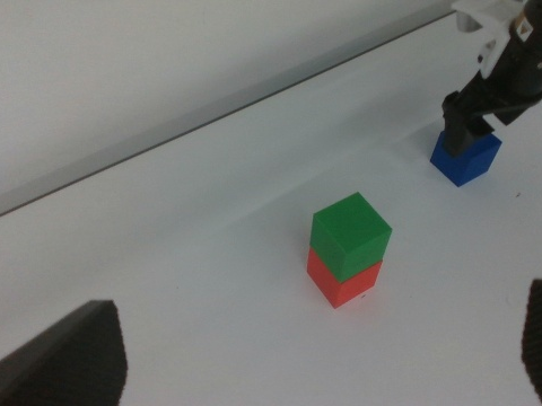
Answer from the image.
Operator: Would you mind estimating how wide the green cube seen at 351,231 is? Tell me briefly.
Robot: The breadth of the green cube seen at 351,231 is about 0.066 metres.
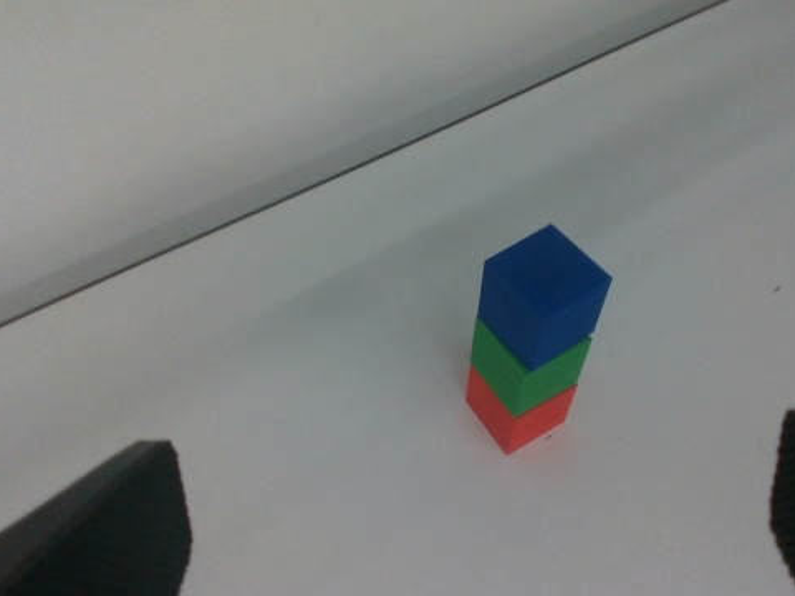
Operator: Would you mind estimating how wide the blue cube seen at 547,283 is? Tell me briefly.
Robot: The breadth of the blue cube seen at 547,283 is about 0.066 metres.
